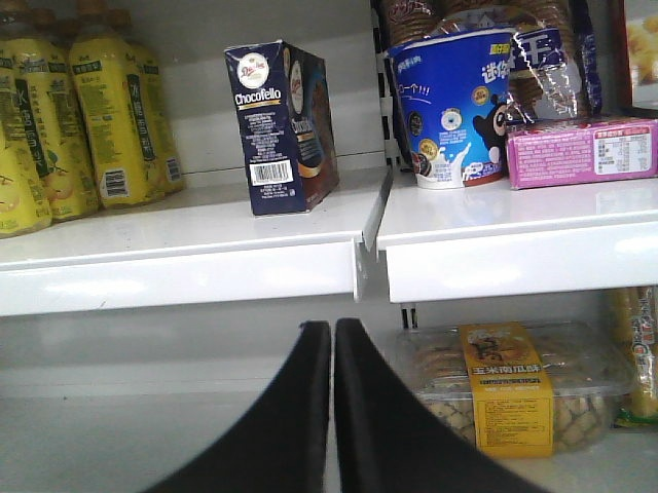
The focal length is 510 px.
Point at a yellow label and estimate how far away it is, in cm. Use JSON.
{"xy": [505, 395], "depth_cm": 48.4}
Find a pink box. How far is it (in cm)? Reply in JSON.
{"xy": [581, 152], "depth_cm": 32.2}
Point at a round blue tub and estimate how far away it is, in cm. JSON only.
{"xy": [452, 109], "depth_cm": 36.2}
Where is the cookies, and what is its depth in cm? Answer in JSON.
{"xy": [277, 128], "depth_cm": 35.1}
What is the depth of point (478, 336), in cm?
59.1
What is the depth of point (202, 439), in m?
0.638
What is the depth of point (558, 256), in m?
0.239
